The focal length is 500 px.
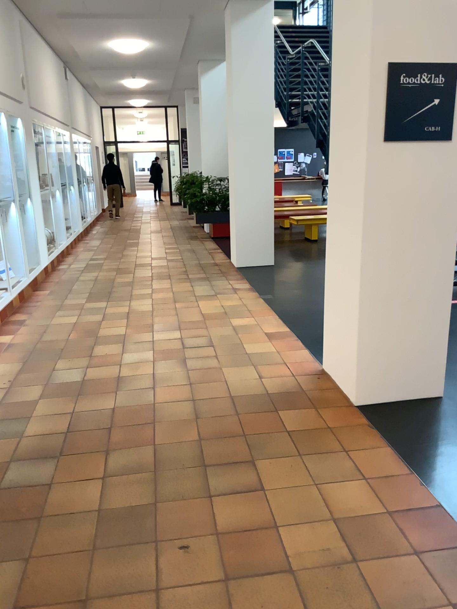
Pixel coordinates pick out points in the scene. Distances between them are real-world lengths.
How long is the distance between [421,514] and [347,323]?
4.39ft

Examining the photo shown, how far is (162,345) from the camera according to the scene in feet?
14.2

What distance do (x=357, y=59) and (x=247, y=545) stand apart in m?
2.54

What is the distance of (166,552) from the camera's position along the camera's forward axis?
201 cm

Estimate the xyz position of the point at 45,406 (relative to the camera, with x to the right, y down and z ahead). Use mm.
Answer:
(-1188, 711, 3285)

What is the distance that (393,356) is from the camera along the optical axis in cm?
315

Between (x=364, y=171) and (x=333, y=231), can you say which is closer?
(x=364, y=171)

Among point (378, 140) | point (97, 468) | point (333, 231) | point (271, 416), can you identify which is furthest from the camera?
point (333, 231)

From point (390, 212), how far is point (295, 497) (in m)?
1.65

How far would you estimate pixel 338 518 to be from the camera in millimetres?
2166

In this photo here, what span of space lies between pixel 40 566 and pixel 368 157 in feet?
8.31

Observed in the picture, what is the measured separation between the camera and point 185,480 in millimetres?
2469

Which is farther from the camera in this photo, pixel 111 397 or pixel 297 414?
pixel 111 397

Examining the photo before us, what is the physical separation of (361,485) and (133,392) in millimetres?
1671

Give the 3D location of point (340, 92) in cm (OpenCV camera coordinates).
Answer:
(66, -120, 295)

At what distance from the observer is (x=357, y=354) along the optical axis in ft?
10.2

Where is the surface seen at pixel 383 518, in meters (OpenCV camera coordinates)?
(0.67, 0.95, 2.16)

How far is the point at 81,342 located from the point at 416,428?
2909 millimetres

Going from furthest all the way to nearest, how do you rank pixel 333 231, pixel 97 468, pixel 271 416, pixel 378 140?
pixel 333 231 → pixel 271 416 → pixel 378 140 → pixel 97 468

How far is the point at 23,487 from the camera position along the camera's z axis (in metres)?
2.45

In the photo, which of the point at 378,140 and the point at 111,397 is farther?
the point at 111,397

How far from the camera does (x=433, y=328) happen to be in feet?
10.3

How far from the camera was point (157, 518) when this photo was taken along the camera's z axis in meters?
2.20
